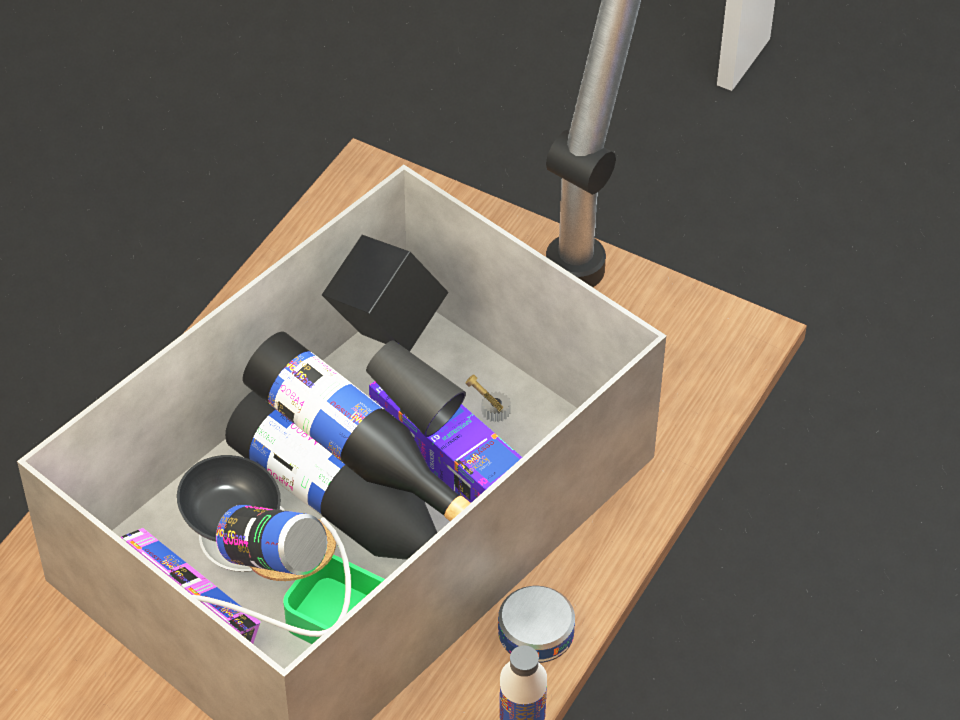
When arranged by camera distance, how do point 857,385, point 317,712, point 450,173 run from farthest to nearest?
point 450,173 → point 857,385 → point 317,712

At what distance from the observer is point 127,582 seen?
2.450 m

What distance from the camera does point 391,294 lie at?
2650mm

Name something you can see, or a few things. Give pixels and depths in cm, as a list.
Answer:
- box (385, 292): 264.3 cm
- bottle (345, 421): 257.4 cm

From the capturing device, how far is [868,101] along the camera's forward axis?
4198 mm

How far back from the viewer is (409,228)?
282.3 cm

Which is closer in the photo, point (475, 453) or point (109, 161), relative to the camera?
point (475, 453)

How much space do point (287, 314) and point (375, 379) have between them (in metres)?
0.142

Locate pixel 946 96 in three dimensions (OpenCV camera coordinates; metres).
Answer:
(0.844, -0.477, 4.208)

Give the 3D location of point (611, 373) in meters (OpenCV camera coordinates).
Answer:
(0.153, 0.016, 2.699)

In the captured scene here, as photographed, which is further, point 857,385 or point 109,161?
point 109,161

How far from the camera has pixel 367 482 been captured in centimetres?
261.3

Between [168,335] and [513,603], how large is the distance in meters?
1.403

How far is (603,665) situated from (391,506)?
917 mm

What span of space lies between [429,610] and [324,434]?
243 millimetres

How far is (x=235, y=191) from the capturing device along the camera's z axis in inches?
159.17

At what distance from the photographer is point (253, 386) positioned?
2628 millimetres

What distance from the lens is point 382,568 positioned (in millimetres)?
2644
